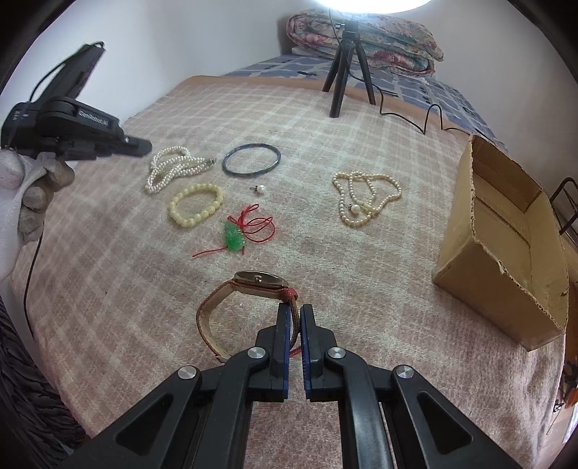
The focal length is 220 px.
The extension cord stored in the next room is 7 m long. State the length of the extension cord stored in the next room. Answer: The extension cord is 7 m long.
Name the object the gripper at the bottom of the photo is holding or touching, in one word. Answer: Watch
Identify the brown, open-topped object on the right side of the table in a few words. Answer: An open cardboard box
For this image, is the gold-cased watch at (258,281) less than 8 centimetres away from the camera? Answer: no
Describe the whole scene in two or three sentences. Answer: A table covered with a pale checked cloth holds scattered jewelry, including beaded strands, bracelets and a green item on red string. A black gripper reaches in from the bottom towards a watch, and another black device is at the left beside a gloved hand. An open cardboard box is on the right, with a black tripod and folded patterned fabric at the back.
